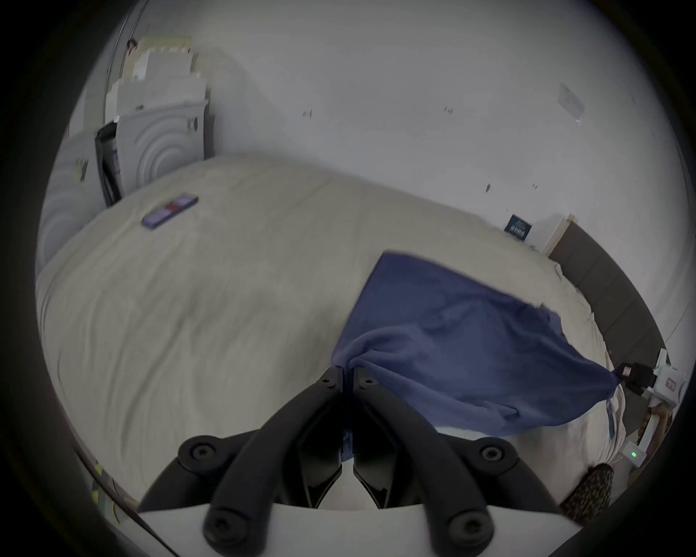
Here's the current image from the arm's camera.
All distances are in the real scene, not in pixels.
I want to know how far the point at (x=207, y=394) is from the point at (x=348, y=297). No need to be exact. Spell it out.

nine inches

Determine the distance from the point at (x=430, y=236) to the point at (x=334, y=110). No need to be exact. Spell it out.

thirty inches

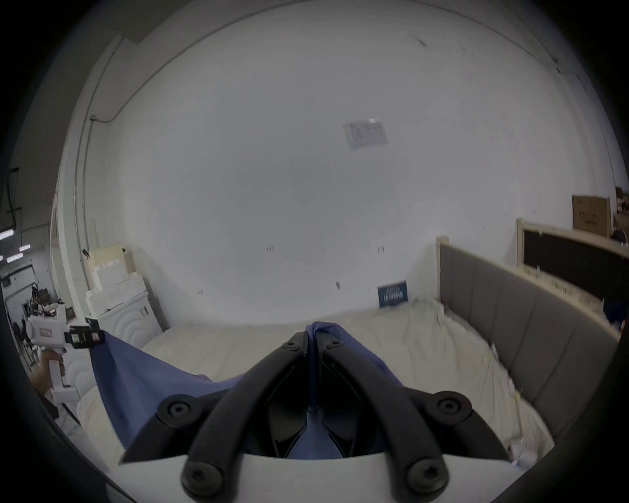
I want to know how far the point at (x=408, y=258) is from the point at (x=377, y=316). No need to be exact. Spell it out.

fifteen inches

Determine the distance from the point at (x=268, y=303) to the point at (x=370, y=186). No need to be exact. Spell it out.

thirty-six inches

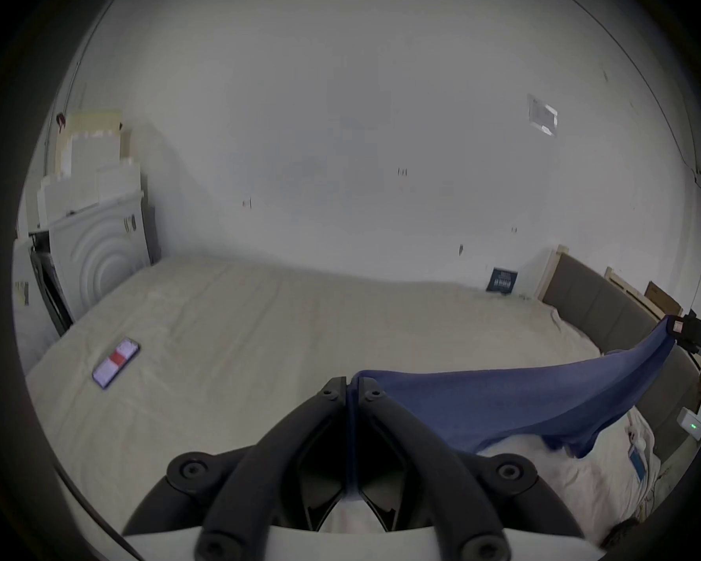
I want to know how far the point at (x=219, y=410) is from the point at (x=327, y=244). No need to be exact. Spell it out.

thirty inches

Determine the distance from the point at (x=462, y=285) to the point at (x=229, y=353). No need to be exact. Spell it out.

forty inches

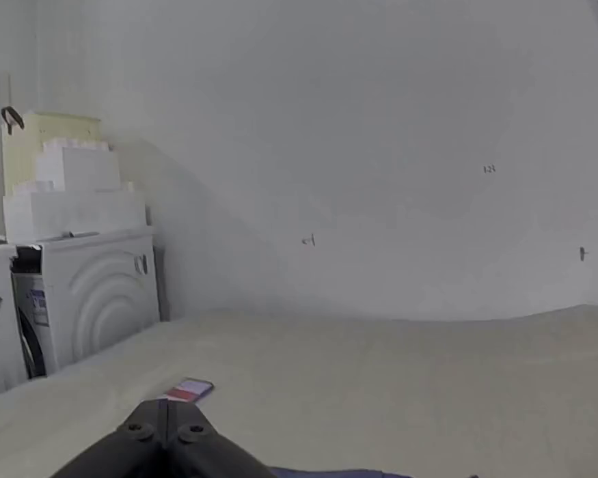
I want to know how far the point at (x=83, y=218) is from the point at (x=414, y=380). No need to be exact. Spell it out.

forty-three inches

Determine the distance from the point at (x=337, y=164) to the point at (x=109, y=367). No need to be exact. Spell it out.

thirty-eight inches

